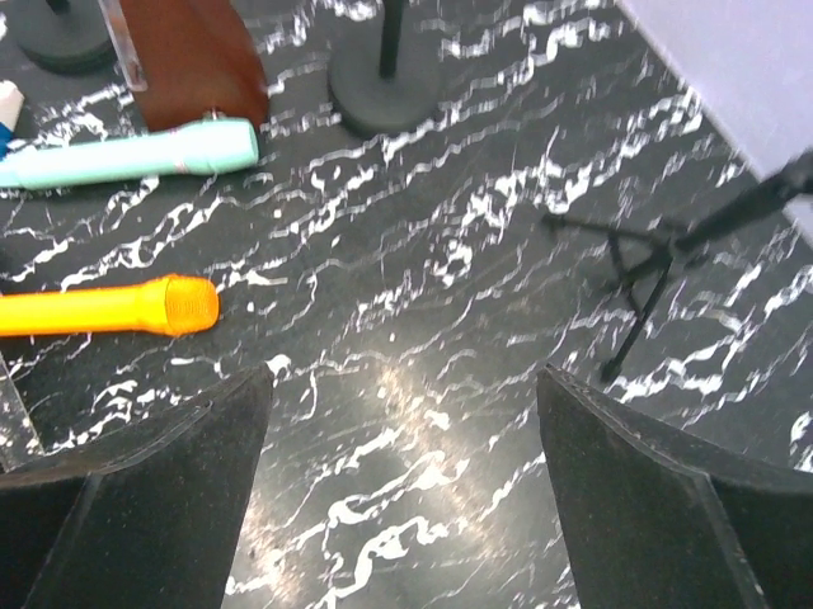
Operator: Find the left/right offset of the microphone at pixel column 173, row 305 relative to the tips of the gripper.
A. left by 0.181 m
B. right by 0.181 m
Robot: A
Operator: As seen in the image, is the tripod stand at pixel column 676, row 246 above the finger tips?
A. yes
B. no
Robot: A
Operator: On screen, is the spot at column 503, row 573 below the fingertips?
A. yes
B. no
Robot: A
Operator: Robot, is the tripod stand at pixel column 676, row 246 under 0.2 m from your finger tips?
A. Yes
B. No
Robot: B
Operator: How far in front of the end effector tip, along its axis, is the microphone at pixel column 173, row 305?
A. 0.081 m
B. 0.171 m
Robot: B
